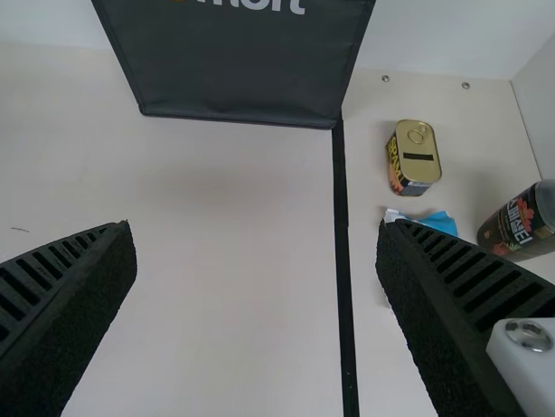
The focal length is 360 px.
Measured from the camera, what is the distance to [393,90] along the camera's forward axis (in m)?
0.57

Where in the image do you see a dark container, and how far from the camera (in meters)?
[534,218], 0.372 meters

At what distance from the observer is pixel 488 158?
53.1 cm

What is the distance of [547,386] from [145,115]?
0.55 metres

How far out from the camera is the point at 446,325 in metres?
0.07

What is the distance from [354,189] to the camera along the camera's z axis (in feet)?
1.62

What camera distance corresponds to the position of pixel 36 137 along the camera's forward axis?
0.50 meters

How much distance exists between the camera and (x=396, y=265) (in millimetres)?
98

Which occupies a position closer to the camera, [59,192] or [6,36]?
[59,192]

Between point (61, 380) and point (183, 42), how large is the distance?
0.41m

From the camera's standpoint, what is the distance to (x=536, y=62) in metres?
0.54

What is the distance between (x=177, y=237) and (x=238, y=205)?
8.7 cm

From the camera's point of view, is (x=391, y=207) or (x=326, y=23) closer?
(x=326, y=23)

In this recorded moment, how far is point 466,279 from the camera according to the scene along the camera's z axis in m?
0.08

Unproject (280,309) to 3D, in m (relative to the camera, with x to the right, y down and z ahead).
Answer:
(0.004, 0.120, 0.422)

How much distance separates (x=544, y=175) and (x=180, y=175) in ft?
1.74

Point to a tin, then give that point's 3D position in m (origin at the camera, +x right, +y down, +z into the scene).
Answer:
[415, 154], at (0.184, -0.073, 0.471)

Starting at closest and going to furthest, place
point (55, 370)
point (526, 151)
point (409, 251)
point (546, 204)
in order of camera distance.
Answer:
point (55, 370)
point (409, 251)
point (546, 204)
point (526, 151)

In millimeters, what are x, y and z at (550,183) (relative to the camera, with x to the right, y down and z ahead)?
(289, -27, 369)
